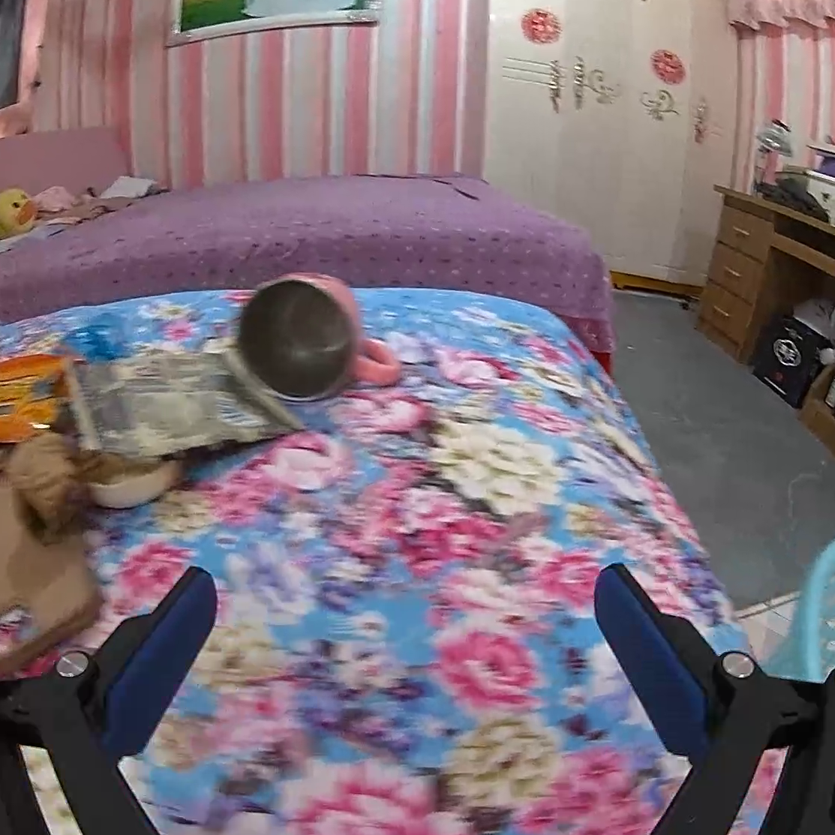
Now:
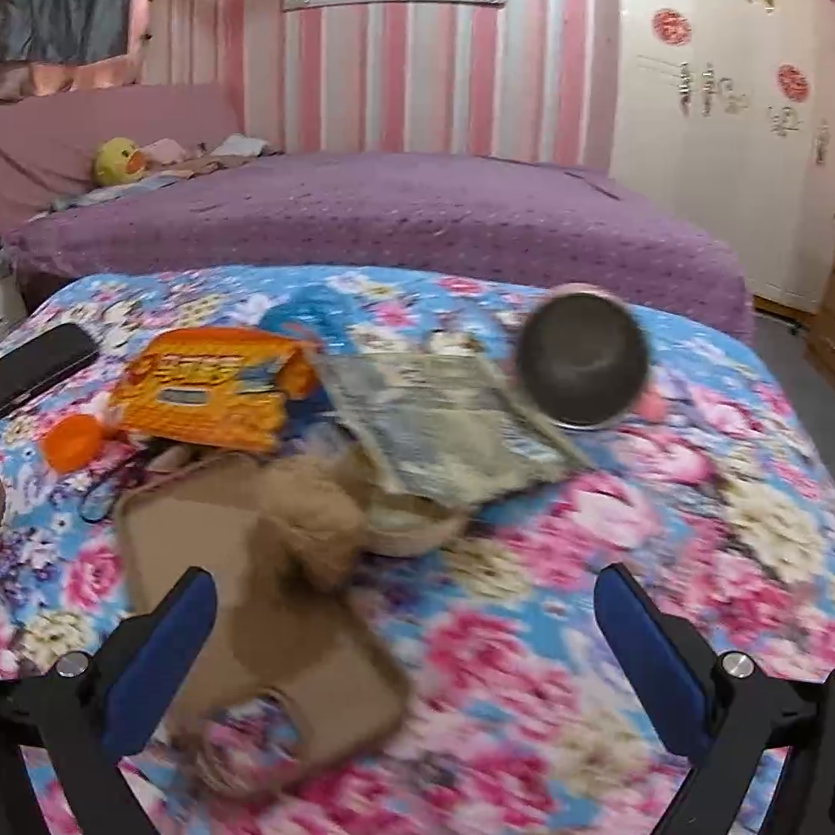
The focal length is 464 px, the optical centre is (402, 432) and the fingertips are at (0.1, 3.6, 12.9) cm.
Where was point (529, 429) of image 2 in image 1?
[249, 404]
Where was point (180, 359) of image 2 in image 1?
[0, 384]
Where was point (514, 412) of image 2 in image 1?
[240, 392]
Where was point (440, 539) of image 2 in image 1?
[149, 492]
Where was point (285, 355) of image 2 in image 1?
[60, 368]
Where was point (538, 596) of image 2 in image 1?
[213, 531]
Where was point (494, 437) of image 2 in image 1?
[203, 411]
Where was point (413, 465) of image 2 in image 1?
[114, 432]
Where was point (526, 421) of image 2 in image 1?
[249, 398]
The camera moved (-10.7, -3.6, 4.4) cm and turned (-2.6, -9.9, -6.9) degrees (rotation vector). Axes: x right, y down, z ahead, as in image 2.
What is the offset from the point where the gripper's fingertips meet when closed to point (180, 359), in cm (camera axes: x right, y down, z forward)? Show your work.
Same point in image 1: (0, 384)
Lens distortion: too large to triangulate
Depth by eye ≈ 21.9 cm
Right of the camera ≈ -11.5 cm
Down from the camera ≈ -3.8 cm
Offset = (right, down, depth) − fingertips = (-11.5, -3.8, 21.9) − (0.1, 3.6, 12.9) = (-11.6, -7.4, 9.0) cm
Would the fingertips close on that exact spot? no
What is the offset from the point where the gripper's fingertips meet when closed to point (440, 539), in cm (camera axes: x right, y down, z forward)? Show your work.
Same point in image 1: (149, 492)
Lens distortion: too large to triangulate
Depth by eye ≈ 17.8 cm
Right of the camera = (x − centre x) × depth ÷ focal length = (440 − 402) × 17.8 ÷ 464 = 1.5 cm
Down from the camera = (y − centre y) × depth ÷ focal length = (539 − 432) × 17.8 ÷ 464 = 4.1 cm
Offset = (right, down, depth) − fingertips = (1.5, 4.1, 17.8) − (0.1, 3.6, 12.9) = (1.4, 0.5, 4.9) cm
Would the fingertips close on that exact spot? no
